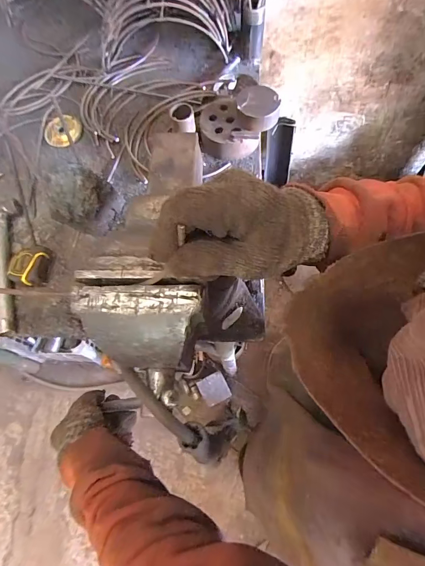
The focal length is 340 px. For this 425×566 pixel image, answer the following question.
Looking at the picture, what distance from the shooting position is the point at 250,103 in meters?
0.560

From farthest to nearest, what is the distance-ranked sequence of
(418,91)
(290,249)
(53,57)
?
(418,91)
(53,57)
(290,249)

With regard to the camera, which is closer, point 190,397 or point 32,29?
point 32,29

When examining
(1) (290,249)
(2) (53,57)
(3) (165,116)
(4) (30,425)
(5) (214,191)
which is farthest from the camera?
(4) (30,425)

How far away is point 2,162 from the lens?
2.015ft

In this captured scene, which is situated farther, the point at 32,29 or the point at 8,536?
the point at 8,536

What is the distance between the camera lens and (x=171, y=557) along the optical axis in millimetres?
252

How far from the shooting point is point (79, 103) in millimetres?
664

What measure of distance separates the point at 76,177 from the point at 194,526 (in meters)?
0.451

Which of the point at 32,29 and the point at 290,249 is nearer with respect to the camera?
the point at 290,249

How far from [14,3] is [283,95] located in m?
0.779

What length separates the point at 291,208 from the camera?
25.6cm

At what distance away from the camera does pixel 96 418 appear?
0.420 m

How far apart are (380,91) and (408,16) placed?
22.0cm

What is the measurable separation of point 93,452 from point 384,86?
1.283 m

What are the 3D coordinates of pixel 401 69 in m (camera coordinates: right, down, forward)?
(0.576, -0.652, 1.024)

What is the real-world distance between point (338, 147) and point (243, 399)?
40.74 inches

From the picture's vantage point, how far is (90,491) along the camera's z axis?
1.060ft

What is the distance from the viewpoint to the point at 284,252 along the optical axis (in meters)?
0.256

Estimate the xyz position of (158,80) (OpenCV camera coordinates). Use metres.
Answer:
(-0.109, -0.410, 0.680)

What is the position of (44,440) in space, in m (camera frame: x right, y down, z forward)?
(-0.598, 0.559, 1.192)

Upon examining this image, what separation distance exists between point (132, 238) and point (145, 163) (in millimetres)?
336

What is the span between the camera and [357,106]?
115.1cm
